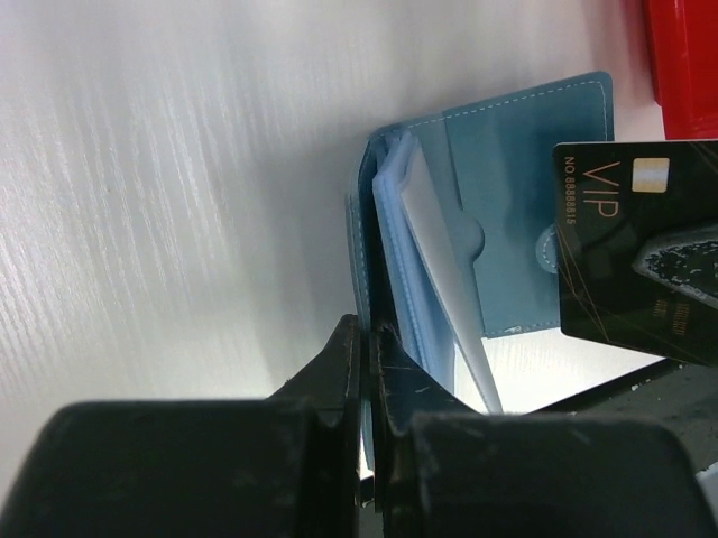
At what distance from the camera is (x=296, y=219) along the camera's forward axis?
0.547 feet

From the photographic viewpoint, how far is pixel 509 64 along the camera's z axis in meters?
0.182

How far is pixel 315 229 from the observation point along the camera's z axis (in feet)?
0.561

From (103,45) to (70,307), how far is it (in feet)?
0.275

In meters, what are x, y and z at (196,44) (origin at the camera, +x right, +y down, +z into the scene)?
(-0.053, -0.071, 0.137)

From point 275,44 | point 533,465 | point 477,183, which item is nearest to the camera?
point 533,465

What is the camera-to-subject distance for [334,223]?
6.85 inches

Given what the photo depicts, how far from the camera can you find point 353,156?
168mm

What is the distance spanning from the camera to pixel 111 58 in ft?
0.424

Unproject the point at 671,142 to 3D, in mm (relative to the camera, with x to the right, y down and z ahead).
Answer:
(87, -36, 123)

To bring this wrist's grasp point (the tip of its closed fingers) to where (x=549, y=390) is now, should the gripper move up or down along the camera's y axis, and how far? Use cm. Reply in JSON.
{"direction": "down", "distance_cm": 5.3}

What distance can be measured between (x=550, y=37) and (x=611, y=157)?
3.27 inches

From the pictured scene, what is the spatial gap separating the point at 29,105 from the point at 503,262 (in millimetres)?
168

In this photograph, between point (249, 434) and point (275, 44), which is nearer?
point (249, 434)

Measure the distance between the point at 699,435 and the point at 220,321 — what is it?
14.70 inches

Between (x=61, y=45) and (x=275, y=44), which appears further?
(x=275, y=44)

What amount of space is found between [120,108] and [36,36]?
0.085ft

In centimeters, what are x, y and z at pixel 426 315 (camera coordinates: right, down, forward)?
(1.8, 1.3, 12.5)

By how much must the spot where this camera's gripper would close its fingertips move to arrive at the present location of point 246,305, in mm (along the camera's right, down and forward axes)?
(-47, -5, 20)

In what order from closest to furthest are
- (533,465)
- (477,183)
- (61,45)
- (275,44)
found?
(533,465) → (61,45) → (275,44) → (477,183)

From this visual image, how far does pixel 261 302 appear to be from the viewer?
6.74 inches

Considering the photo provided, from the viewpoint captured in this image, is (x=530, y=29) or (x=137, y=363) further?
(x=530, y=29)

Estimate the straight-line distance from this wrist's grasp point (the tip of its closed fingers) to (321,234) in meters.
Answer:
0.044

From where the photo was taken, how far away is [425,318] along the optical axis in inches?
4.88

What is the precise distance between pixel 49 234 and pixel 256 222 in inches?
2.55

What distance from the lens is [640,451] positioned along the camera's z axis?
0.103ft

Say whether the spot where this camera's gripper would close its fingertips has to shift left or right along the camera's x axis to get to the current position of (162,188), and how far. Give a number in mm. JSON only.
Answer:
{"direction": "left", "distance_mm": 69}
